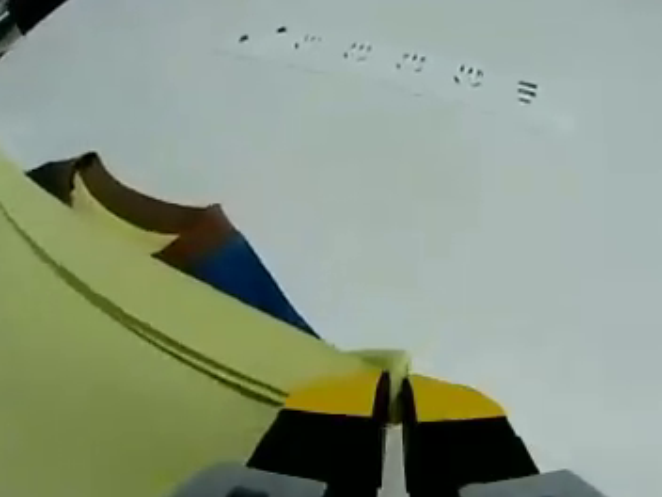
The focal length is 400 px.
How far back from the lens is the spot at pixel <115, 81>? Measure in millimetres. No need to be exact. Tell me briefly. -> Roughly 291 mm from the viewpoint.
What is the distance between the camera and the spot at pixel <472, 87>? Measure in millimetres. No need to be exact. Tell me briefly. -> It's 236 mm away.
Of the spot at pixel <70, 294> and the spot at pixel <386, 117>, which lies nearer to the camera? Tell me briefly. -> The spot at pixel <70, 294> is the nearer one.
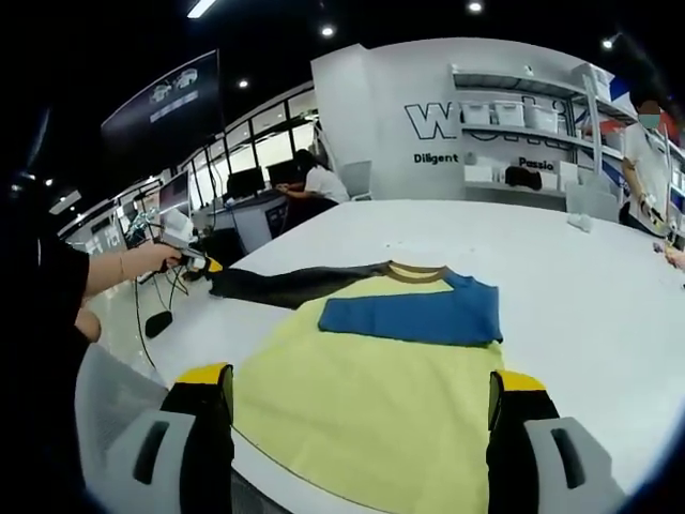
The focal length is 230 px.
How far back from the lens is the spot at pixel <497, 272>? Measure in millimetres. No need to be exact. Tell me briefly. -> Roughly 417 mm from the viewpoint.
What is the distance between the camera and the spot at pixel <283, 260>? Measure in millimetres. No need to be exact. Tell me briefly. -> It's 643 mm away.
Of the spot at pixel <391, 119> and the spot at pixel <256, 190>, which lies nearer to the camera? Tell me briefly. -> The spot at pixel <391, 119> is the nearer one.
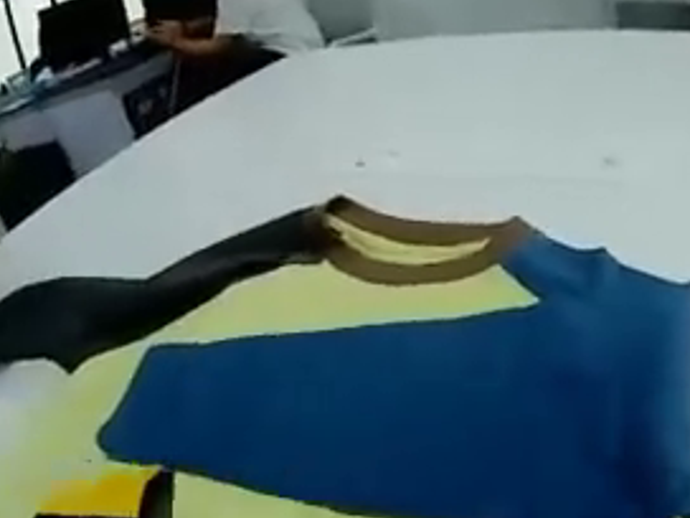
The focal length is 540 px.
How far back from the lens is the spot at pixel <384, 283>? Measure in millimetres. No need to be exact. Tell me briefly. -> Roughly 322 mm from the viewpoint.
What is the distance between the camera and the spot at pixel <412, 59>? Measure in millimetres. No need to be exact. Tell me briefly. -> It's 848 mm away.
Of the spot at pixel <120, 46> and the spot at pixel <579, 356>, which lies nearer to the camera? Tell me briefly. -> The spot at pixel <579, 356> is the nearer one.
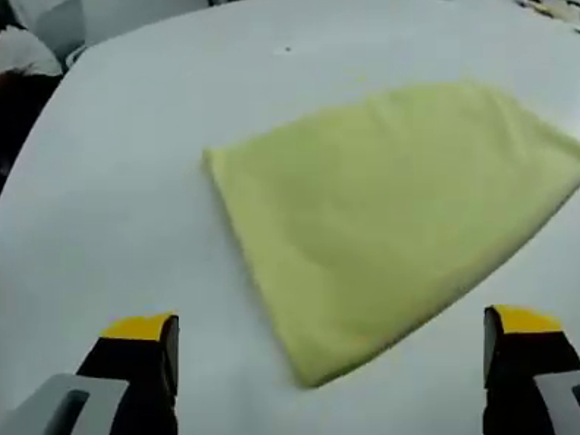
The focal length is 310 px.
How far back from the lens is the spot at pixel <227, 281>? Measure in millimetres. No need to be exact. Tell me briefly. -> Roughly 199 mm from the viewpoint.
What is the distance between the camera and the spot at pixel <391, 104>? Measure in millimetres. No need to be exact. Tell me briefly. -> It's 309 mm away.
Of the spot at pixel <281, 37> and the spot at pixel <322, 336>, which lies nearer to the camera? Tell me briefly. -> The spot at pixel <322, 336> is the nearer one.
